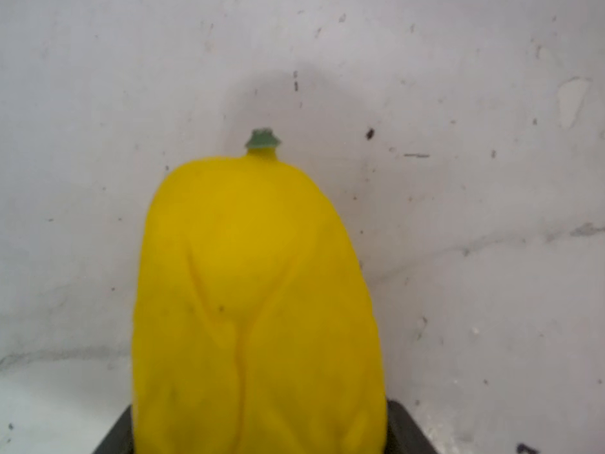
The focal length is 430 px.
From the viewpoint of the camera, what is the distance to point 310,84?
0.339 ft

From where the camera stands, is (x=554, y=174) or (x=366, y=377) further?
(x=554, y=174)

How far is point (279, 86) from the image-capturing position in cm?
10.4

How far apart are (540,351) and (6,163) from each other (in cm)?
14.1

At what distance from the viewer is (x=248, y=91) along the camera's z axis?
104 mm

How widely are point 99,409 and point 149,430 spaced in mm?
59

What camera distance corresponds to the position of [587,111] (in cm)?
10.3

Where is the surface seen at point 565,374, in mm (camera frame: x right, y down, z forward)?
(62, 32, 113)

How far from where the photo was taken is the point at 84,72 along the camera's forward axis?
104mm

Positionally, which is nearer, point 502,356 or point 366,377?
point 366,377

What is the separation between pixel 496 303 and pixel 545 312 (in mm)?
11

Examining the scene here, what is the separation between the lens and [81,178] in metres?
0.108

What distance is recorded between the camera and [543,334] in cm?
11.1

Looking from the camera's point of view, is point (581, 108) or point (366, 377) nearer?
point (366, 377)

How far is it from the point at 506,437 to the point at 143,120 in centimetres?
11.5

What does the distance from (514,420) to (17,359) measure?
0.129 meters

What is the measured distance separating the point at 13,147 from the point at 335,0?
90mm

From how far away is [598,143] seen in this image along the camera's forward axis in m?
0.104

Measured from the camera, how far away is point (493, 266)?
109 millimetres

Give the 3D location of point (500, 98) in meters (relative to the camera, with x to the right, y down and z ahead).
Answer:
(0.045, -0.028, 0.103)

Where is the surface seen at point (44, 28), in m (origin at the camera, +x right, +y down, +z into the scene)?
(-0.066, -0.048, 0.103)
